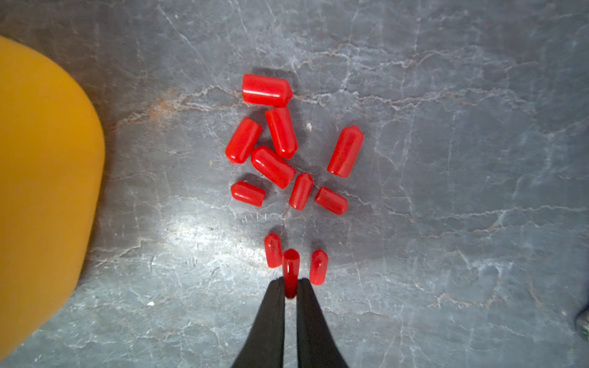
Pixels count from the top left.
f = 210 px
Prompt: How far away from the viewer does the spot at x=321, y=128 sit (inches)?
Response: 4.3 inches

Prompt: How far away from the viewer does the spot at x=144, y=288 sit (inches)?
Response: 5.1 inches

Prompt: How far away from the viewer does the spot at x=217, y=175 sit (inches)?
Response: 4.5 inches

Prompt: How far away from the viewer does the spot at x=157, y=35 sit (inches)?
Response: 4.0 inches

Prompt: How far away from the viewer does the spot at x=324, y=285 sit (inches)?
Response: 5.0 inches

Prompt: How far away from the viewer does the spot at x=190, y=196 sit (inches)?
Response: 4.6 inches

